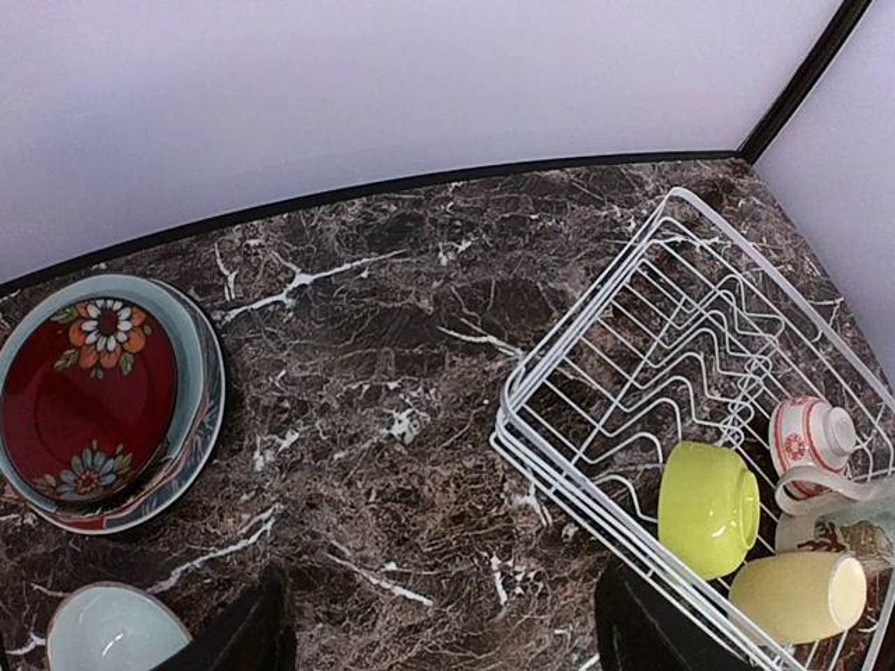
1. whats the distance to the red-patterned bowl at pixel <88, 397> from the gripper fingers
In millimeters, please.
321mm, roughly.
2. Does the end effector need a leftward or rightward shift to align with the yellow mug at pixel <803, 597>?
Pretty sure it's right.
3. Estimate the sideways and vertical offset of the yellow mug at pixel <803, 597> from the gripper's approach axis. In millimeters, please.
To center the yellow mug at pixel <803, 597> on the tool axis, the gripper moves 264mm to the right and 183mm down.
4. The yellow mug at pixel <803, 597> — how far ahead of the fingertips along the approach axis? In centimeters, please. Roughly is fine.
8cm.
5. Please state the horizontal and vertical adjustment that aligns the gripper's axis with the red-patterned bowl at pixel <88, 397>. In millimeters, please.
The gripper should go 257mm to the left and 69mm down.
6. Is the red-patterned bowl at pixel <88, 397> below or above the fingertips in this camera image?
The red-patterned bowl at pixel <88, 397> appears above the fingertips in the camera image.
